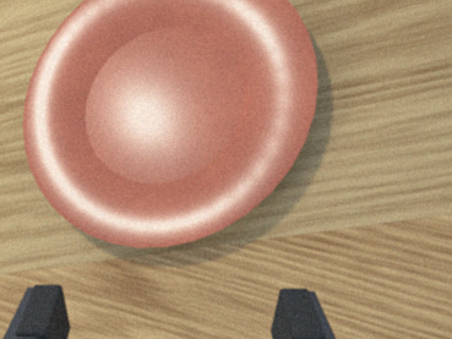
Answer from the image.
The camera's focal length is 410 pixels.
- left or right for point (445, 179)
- Right
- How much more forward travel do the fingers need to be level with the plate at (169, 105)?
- 0.150 m
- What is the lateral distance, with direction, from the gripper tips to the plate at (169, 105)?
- Left: 0.002 m
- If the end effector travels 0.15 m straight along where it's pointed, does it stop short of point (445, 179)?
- No
